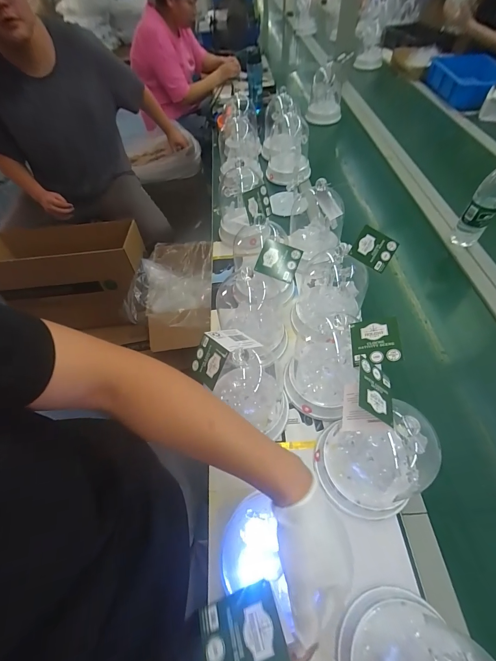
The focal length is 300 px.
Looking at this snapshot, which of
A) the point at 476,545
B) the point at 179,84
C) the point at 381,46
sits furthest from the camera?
the point at 381,46

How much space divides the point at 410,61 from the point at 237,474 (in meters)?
2.511

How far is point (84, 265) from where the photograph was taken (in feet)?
3.524

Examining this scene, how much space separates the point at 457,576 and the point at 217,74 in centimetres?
212.0

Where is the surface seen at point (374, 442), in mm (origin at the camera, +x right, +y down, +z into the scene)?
(202, 178, 476)

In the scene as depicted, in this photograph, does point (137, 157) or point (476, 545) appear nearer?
point (476, 545)

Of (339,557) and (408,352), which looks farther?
(408,352)

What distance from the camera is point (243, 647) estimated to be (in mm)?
253

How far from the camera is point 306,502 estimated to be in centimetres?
28.3

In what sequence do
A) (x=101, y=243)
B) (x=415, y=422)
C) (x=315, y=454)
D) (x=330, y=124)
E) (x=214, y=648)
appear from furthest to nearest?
(x=330, y=124)
(x=101, y=243)
(x=315, y=454)
(x=415, y=422)
(x=214, y=648)

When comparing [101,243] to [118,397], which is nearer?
[118,397]

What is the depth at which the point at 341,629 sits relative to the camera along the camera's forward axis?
38.6 centimetres

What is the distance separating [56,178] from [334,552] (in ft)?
5.003

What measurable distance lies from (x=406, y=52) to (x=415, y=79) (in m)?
0.400

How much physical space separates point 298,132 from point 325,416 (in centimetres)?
88.7

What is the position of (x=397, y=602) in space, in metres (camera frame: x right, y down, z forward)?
(0.188, 0.343, 0.377)

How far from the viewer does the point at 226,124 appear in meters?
0.986

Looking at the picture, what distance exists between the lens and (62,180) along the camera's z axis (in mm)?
1230

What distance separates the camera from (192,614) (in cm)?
42.0

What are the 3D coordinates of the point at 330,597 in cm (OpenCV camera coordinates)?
(7.4, 24.1, 27.0)

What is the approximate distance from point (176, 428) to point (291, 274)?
329 mm

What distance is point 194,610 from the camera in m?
0.426

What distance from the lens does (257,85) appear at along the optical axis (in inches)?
55.13
